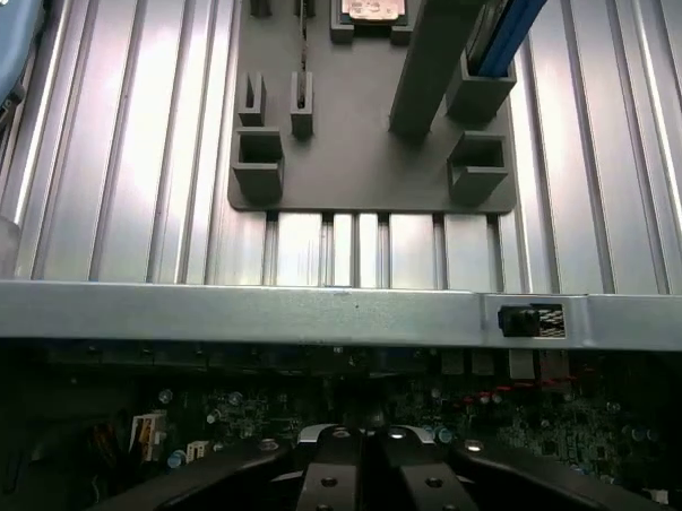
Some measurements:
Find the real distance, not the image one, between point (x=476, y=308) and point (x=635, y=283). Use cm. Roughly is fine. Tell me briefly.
The real-world distance between point (x=476, y=308) and point (x=635, y=283) is approximately 25 cm.
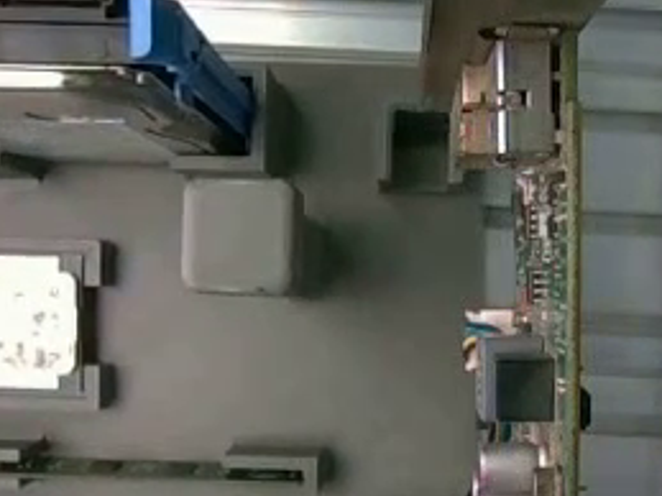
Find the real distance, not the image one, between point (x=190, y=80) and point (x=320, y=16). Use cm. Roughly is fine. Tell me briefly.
The real-world distance between point (x=190, y=80) and point (x=320, y=16) is approximately 14 cm.
